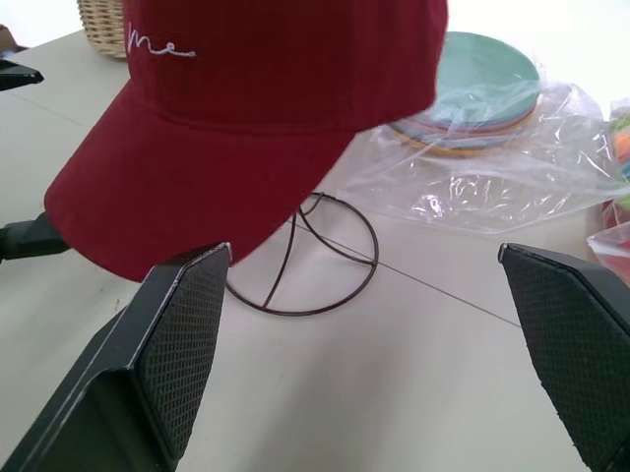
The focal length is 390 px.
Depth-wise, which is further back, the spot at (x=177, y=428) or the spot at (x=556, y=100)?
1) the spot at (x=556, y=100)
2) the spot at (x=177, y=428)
1

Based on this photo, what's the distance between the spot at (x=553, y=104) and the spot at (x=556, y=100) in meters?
0.007 meters

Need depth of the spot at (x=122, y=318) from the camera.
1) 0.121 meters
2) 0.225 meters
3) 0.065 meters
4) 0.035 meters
3

